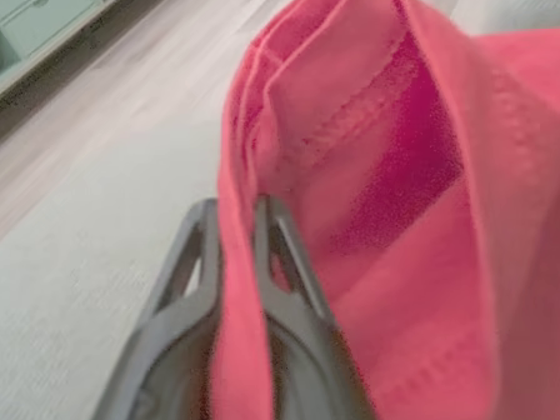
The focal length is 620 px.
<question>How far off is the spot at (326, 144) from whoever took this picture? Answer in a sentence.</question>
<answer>The spot at (326, 144) is at a depth of 12.7cm.</answer>
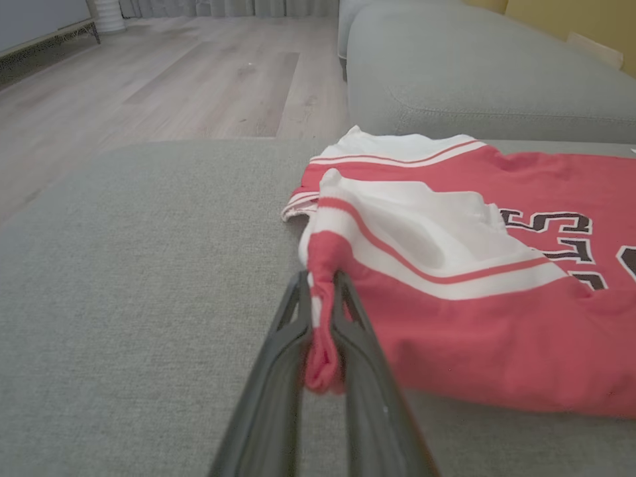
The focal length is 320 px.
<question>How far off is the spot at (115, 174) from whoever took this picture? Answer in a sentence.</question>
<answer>The spot at (115, 174) is at a depth of 31.0cm.</answer>
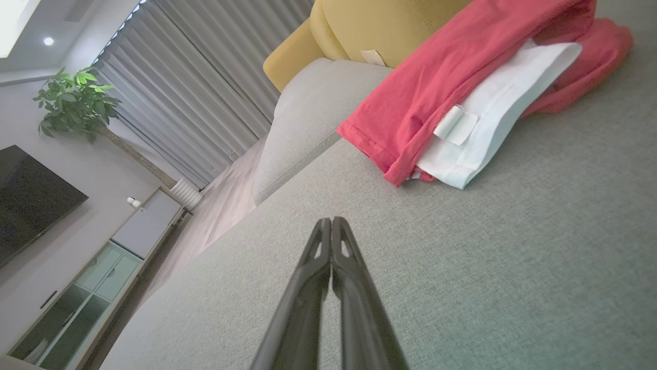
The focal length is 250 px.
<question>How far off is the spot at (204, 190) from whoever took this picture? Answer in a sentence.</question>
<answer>The spot at (204, 190) is at a depth of 401.2cm.</answer>
